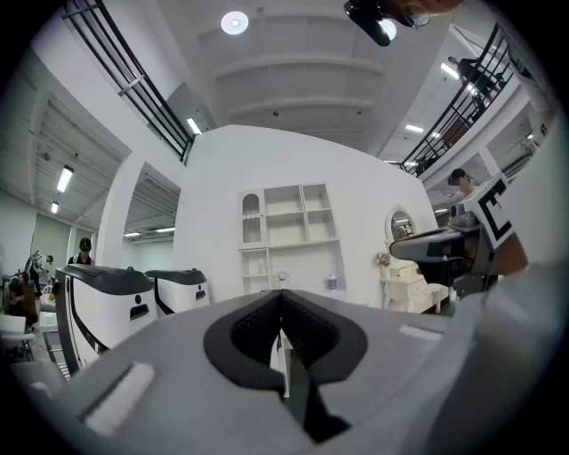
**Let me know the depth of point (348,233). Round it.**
~149 centimetres

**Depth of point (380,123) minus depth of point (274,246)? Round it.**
~254 centimetres

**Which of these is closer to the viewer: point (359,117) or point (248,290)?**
point (248,290)

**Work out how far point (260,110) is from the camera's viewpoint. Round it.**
~384 centimetres

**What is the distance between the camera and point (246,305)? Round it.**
~8 centimetres

